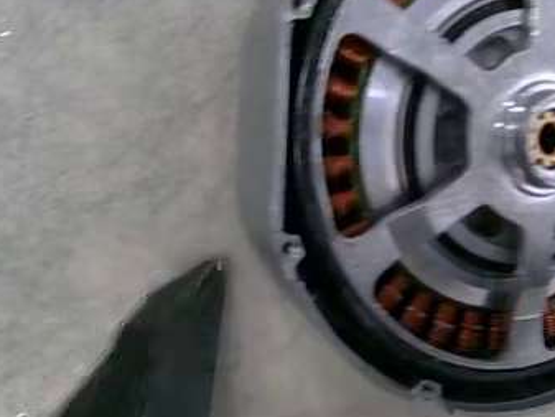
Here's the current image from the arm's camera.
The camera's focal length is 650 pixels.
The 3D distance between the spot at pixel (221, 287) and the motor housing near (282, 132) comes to 2.8 centimeters.
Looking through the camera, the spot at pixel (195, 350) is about 8.7 centimeters away.
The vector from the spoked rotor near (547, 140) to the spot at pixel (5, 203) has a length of 8.2 centimeters.
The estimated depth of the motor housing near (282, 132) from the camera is 9.4 centimeters.
